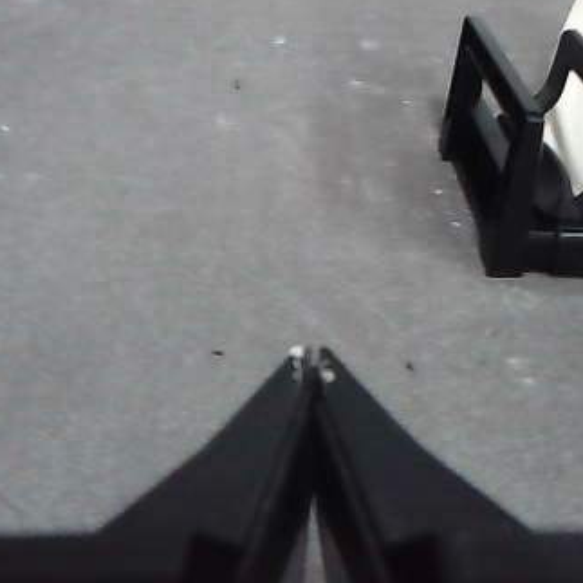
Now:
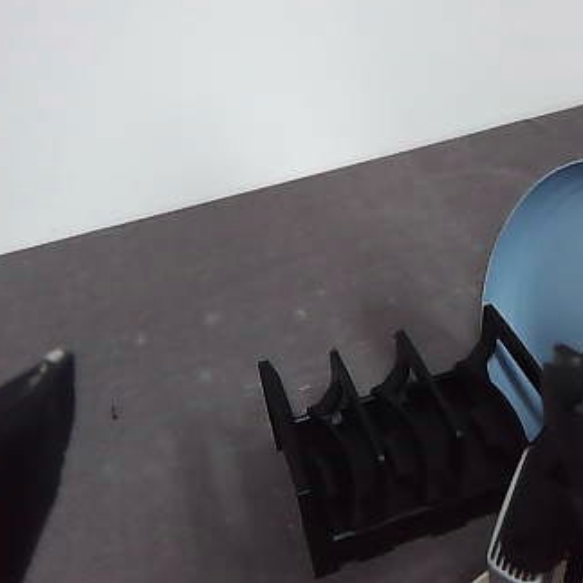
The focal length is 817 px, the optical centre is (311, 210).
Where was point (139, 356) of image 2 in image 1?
[276, 52]
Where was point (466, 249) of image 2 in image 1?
out of view
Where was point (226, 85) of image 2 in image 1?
out of view
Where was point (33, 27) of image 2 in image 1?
out of view
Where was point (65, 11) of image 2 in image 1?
out of view
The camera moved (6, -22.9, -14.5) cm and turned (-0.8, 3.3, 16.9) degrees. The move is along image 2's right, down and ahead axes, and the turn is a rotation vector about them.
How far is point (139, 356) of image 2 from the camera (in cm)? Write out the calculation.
Match in image 1: (276, 52)
Lens distortion: small
Without the rotation = (276, 52) rotated by (0.8, -3.3, -16.9) degrees = (183, 63)
Disparity in y = 63 - 356 = -293 px
Pixels from centre = 63 - 210 = -147 px
Depth = (focal length * move down - pixels from centre * move ahead) / disparity = (817 * (-22.9) - (-147) * (-14.5)) / (-293) = (-18709.3 - 2131.5) / (-293) = -20840.8 / (-293) = 71.1 cm
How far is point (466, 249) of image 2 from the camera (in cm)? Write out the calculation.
Match in image 1: out of view, so can't triangulate
Depth ≈ 77.7 cm
